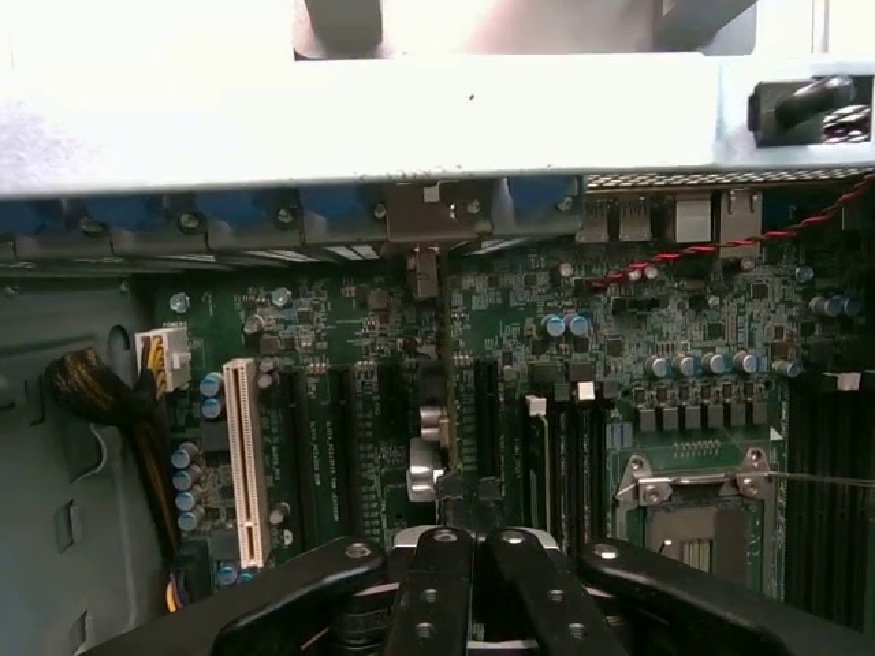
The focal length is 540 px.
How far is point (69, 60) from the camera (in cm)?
22.7
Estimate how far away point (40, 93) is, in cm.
7.2
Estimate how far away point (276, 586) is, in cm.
8.9
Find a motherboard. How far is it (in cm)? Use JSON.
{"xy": [479, 388], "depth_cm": 23.1}
